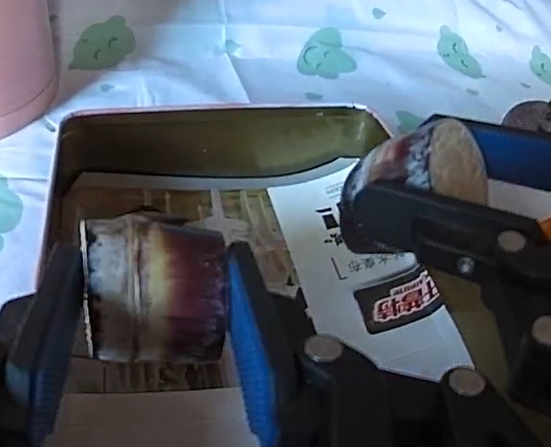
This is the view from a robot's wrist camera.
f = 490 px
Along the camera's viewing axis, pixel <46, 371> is 3 in out.
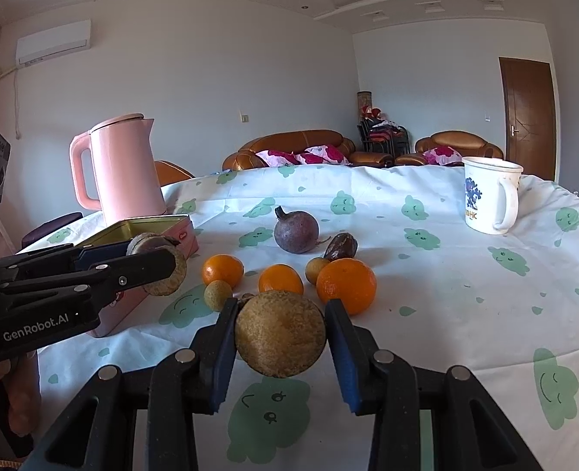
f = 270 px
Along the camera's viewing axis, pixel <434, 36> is 112 in out.
